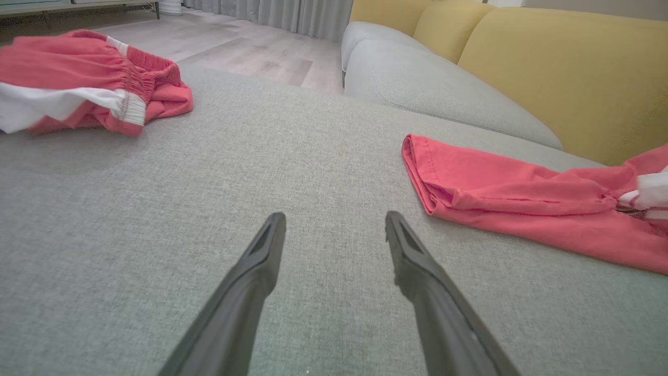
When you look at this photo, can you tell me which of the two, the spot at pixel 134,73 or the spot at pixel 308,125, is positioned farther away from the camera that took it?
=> spot at pixel 308,125
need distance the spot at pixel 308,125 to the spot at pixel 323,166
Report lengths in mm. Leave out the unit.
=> 79
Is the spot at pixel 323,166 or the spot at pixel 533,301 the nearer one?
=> spot at pixel 533,301
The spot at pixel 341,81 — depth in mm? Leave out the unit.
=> 1868
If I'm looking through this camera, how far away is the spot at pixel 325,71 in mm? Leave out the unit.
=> 1977
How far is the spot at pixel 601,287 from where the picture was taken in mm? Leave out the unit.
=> 192
